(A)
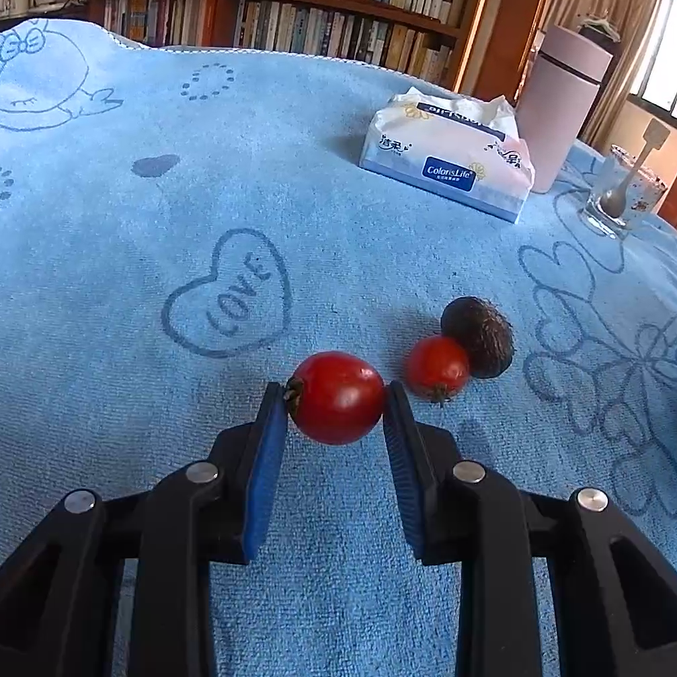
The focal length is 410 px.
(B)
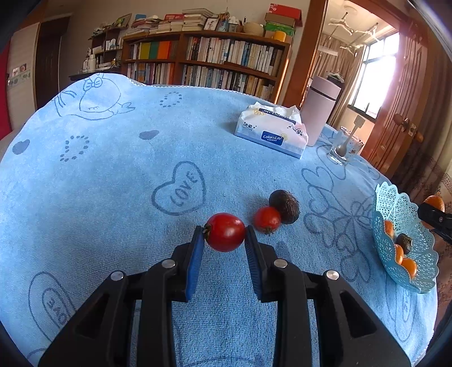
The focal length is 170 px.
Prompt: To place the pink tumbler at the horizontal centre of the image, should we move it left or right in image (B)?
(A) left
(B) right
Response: (A)

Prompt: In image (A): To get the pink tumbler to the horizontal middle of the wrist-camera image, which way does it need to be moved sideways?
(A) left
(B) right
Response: (A)

